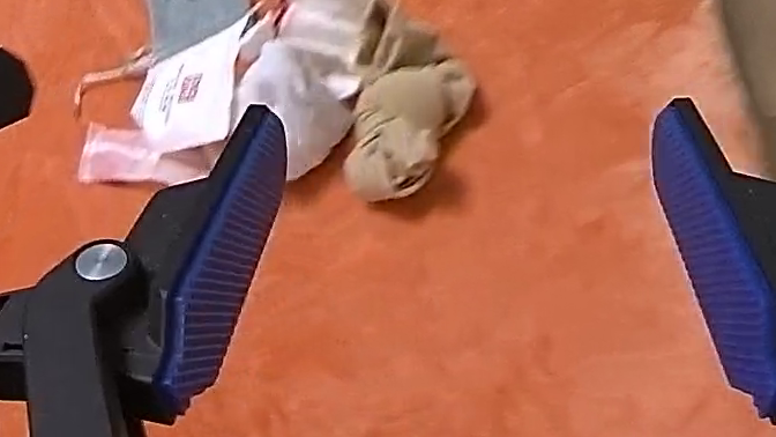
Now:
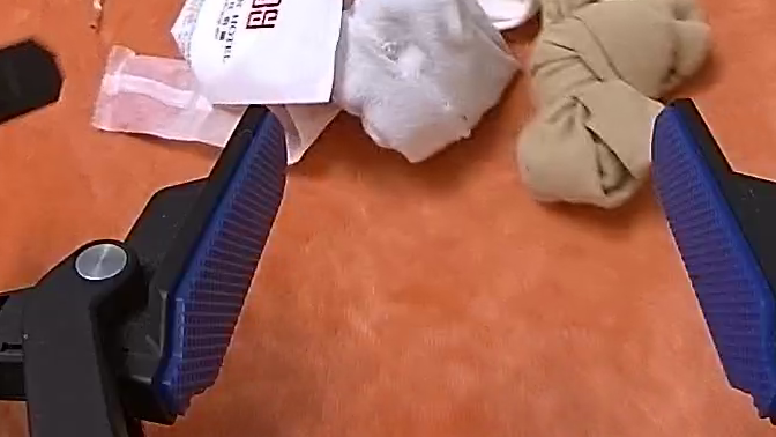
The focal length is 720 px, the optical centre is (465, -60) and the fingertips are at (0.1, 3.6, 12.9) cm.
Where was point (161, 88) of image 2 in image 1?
[125, 149]
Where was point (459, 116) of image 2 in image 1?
[309, 148]
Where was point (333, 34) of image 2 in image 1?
[228, 99]
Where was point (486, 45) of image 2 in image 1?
[329, 105]
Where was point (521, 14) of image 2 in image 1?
[355, 87]
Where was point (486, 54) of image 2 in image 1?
[329, 111]
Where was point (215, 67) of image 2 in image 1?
[159, 129]
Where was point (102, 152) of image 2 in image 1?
[83, 193]
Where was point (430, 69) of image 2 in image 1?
[287, 118]
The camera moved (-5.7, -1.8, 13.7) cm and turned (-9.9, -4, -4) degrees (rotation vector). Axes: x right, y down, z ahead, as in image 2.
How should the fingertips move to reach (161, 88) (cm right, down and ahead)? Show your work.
In image 1: (125, 149)
Lens distortion: too large to triangulate
Estimated depth: about 26.8 cm
Right of the camera: about -12.3 cm
Down from the camera: about 6.0 cm
Offset = (right, down, depth) - fingertips = (-12.3, 6.0, 26.8) - (0.1, 3.6, 12.9) = (-12.4, 2.4, 13.9) cm
If I closed now, would that point be between the fingertips? no
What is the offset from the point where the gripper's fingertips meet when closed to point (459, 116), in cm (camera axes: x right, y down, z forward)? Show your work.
In image 1: (309, 148)
Lens distortion: too large to triangulate
Estimated depth: about 21.8 cm
Right of the camera = (x - centre x) * depth / focal length = (459 - 465) * 21.8 / 720 = -0.2 cm
Down from the camera = (y - centre y) * depth / focal length = (116 - (-60)) * 21.8 / 720 = 5.3 cm
Offset = (right, down, depth) - fingertips = (-0.2, 5.3, 21.8) - (0.1, 3.6, 12.9) = (-0.3, 1.7, 8.9) cm
If I closed now, would that point be between the fingertips? no
